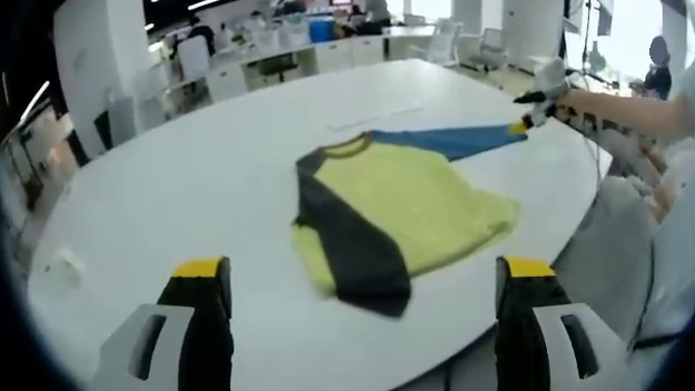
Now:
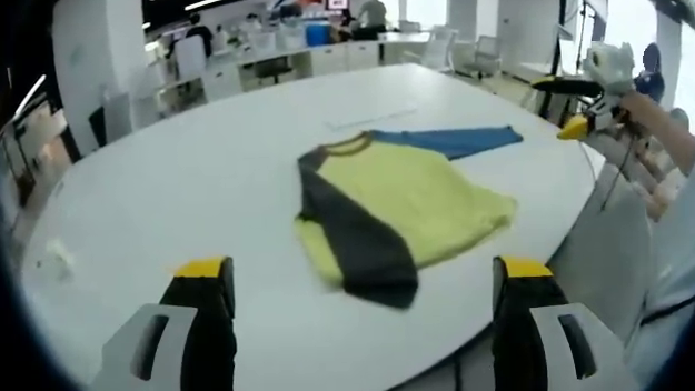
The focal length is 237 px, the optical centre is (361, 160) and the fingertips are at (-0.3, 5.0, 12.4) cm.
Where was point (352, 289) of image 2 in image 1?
[345, 297]
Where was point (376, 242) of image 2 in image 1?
[370, 249]
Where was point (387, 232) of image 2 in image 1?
[383, 239]
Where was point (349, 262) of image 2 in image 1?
[343, 270]
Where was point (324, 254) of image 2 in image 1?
[318, 261]
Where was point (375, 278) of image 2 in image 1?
[368, 286]
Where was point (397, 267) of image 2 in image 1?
[390, 275]
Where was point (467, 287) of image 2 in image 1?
[463, 294]
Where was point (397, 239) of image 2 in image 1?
[392, 246]
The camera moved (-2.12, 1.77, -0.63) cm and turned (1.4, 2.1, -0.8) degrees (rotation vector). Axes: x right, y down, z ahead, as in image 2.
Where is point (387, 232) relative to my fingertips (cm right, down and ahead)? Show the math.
Match in image 1: (383, 239)
Lens distortion: small
With the camera's turn undone = (383, 239) rotated by (-1.4, -2.1, 0.8) degrees = (373, 246)
Shift in x = 373 − 387 = -14 px
Pixels from centre = 373 − 361 = 12 px
Depth = (focal length × move right − pixels from centre × move ahead) ÷ shift = (237 × (-2.12) − 12 × (-0.63)) ÷ (-14) = (-502.44 − (-7.56)) ÷ (-14) = -494.88 ÷ (-14) = 35.3 cm
Right of the camera ≈ 4.1 cm
Down from the camera ≈ 11.2 cm
From the fingertips = (right, down, depth) − fingertips = (4.1, 11.2, 35.3) − (-0.3, 5.0, 12.4) = (4.4, 6.2, 22.9) cm
Between the fingers? no
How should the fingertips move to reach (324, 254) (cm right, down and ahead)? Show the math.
Match in image 1: (318, 261)
Lens distortion: small
With the camera's turn undone = (318, 261) rotated by (-1.4, -2.1, 0.8) degrees = (307, 268)
Shift in x = 307 − 324 = -17 px
Pixels from centre = 307 − 361 = -54 px
Depth = (focal length × move right − pixels from centre × move ahead) ÷ shift = (237 × (-2.12) − (-54) × (-0.63)) ÷ (-17) = (-502.44 − 34.02) ÷ (-17) = -536.46 ÷ (-17) = 31.6 cm
Right of the camera ≈ -5.3 cm
Down from the camera ≈ 13.4 cm
From the fingertips = (right, down, depth) − fingertips = (-5.3, 13.4, 31.6) − (-0.3, 5.0, 12.4) = (-5.0, 8.4, 19.2) cm
Between the fingers? no
